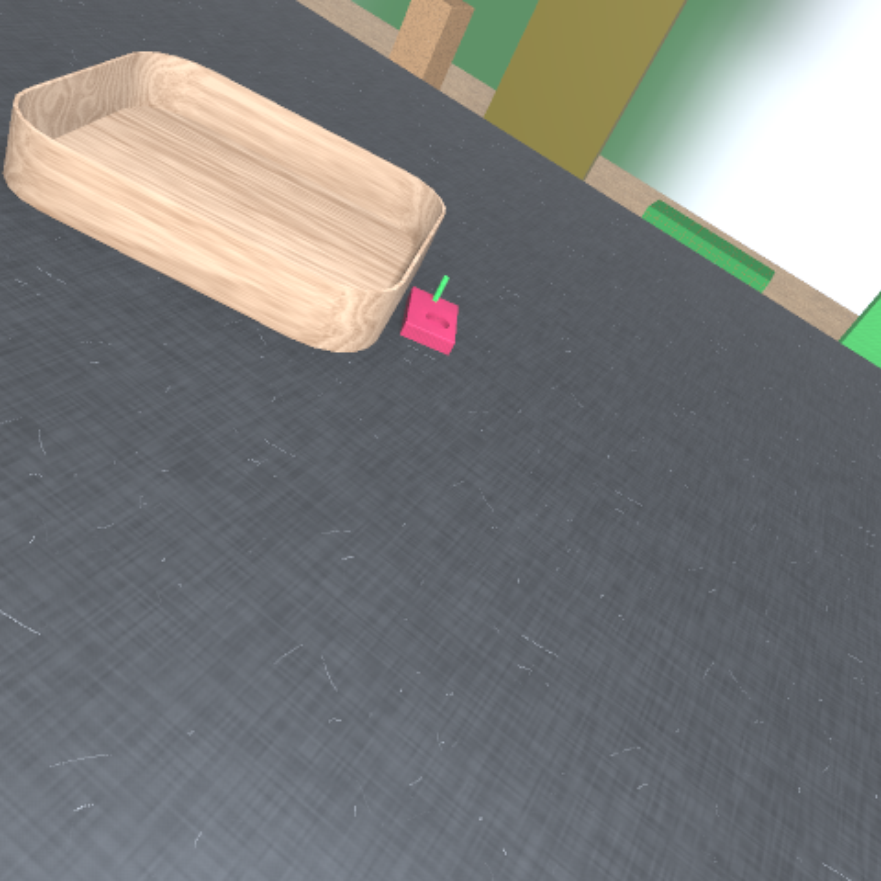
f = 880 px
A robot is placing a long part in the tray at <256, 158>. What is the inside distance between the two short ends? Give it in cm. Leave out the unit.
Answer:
30.7
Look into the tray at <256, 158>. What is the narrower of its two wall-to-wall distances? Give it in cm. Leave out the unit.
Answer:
26.8
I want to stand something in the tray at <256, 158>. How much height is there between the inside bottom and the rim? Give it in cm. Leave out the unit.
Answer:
5.2
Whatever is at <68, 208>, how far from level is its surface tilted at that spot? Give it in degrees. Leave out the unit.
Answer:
90
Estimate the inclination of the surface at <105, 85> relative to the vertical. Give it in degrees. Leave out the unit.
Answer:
0
